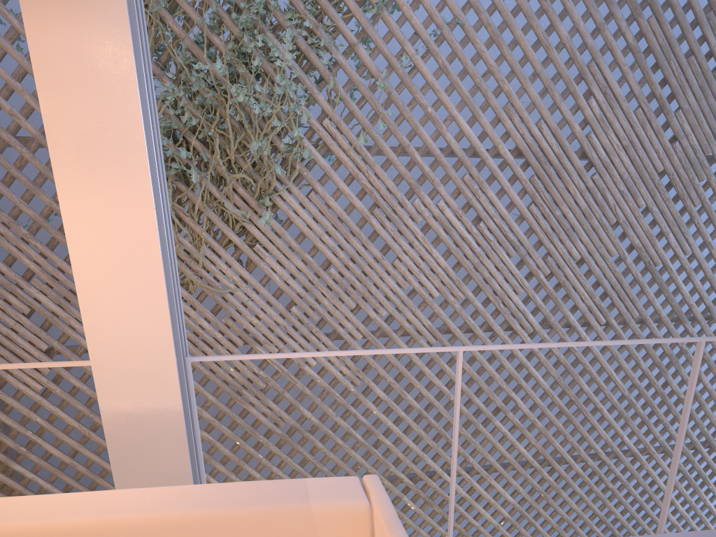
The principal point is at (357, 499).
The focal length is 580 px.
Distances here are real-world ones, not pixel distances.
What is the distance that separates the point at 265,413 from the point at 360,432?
163 cm

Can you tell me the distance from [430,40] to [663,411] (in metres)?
3.33

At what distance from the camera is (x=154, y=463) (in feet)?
3.68

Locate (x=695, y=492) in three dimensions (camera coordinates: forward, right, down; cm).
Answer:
(371, 217, -5)

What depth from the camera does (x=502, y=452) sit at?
3154 millimetres

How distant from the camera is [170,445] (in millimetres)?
1111

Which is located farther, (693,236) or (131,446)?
(693,236)

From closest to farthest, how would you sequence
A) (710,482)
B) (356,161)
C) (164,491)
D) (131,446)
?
(164,491) → (131,446) → (356,161) → (710,482)

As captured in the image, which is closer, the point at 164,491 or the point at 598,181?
the point at 164,491

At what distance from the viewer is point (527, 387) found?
3038 millimetres

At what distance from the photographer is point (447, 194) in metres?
2.57

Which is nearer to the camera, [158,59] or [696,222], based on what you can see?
[158,59]

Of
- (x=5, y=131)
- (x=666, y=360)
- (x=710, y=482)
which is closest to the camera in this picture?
(x=5, y=131)

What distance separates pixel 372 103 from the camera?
7.74 feet

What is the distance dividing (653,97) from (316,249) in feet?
5.74

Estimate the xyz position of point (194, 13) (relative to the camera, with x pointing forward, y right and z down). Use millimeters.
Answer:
(2100, -599, -1775)

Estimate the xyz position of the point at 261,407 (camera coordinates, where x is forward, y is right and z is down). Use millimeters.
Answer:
(2717, -454, -437)

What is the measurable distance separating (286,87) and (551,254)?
140cm

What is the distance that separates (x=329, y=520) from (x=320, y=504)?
27 mm

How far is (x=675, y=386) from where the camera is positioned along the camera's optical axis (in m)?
3.28

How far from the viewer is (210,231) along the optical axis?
241 centimetres

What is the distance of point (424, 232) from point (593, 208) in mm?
843

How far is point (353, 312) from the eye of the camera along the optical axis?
272 cm
